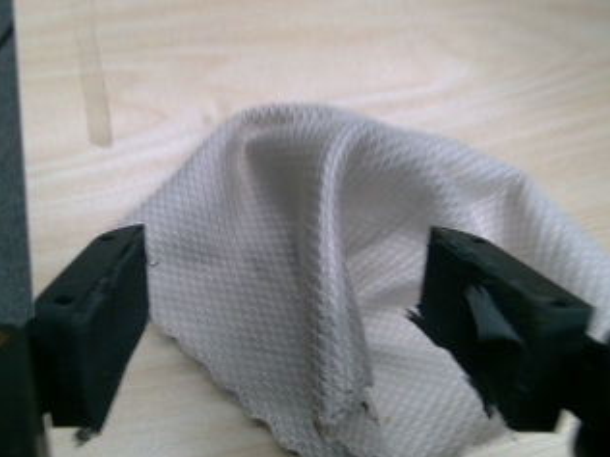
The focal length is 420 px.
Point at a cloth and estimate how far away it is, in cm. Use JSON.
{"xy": [332, 286], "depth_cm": 9.9}
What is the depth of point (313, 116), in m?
0.151
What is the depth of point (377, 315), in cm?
15.1
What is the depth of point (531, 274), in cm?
7.8
